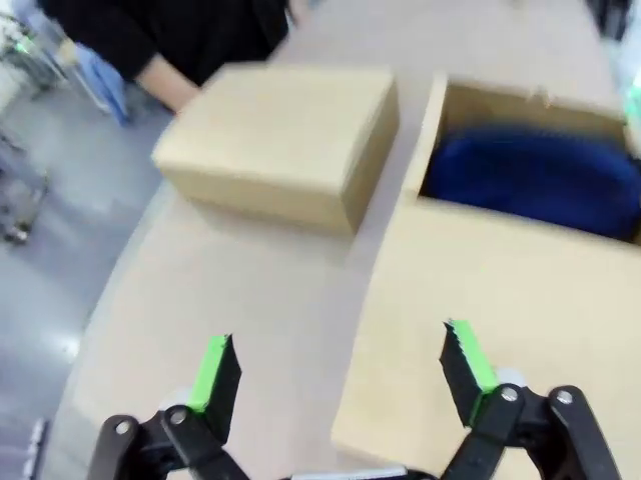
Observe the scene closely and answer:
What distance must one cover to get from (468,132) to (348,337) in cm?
22.3

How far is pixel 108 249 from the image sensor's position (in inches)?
62.65

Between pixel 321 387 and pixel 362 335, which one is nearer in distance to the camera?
pixel 362 335

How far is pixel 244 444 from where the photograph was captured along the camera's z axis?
302mm

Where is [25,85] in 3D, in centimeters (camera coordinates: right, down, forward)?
(-329.2, -178.8, 278.9)

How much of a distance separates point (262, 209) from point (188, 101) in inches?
15.18

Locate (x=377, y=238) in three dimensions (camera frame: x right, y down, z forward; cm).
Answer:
(6.0, -0.7, 38.0)

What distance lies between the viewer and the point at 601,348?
0.193 metres

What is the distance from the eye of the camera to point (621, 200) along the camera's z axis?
25.4 cm

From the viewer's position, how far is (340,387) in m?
0.312

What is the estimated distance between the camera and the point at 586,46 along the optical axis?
0.479 metres

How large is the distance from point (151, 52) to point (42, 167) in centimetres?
252.5

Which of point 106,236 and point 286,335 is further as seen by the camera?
point 106,236

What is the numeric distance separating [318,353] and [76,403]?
326mm

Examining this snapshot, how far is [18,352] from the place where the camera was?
55.44 inches

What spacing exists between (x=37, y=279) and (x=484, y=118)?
7.266 ft

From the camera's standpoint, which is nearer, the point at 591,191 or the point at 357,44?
the point at 591,191

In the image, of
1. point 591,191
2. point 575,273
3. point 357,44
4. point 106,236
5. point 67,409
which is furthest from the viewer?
point 106,236

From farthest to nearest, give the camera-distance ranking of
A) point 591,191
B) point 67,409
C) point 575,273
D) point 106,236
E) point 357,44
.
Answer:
point 106,236, point 357,44, point 67,409, point 591,191, point 575,273

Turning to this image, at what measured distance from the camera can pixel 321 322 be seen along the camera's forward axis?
34.8cm

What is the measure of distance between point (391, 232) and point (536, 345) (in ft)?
0.455

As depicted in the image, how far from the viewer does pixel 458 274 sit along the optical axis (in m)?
0.252

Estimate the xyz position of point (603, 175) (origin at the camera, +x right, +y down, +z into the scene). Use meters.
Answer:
(0.260, -0.064, 0.257)
